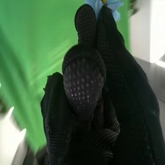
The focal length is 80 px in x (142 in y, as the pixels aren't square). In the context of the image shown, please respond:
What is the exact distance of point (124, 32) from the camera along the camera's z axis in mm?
1304

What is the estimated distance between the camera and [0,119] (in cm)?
225.1

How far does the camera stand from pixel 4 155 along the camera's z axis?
2208 millimetres

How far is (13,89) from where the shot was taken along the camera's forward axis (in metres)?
1.065
